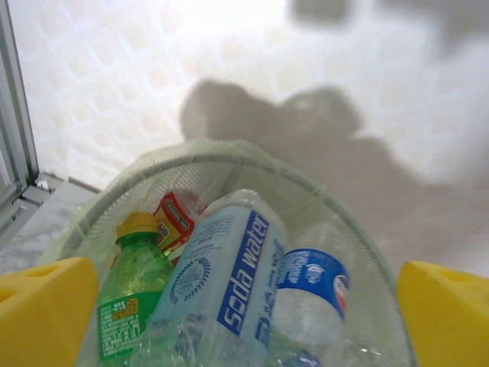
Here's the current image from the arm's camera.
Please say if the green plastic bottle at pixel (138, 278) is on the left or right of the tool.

left

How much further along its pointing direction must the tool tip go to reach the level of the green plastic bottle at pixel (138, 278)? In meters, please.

0.070

